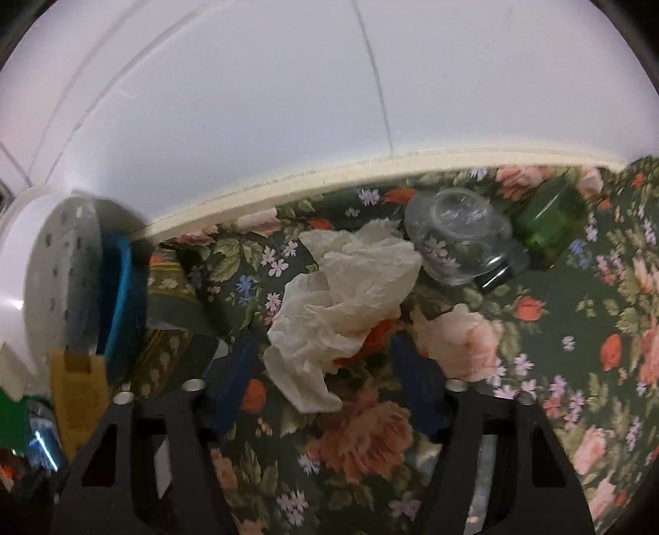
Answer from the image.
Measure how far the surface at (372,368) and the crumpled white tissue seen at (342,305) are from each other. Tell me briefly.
4.3 centimetres
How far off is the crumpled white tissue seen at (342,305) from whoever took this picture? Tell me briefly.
About 11.0 centimetres.
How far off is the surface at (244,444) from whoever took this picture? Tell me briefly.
I'd say 12.2 centimetres.
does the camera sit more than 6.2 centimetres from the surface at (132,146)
Yes.
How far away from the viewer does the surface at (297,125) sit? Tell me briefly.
Somewhere near 14.3 centimetres.
